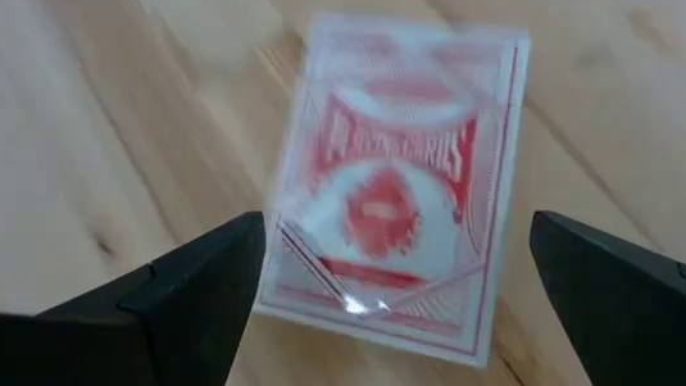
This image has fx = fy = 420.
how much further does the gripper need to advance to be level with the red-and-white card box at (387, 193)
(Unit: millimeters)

12 millimeters

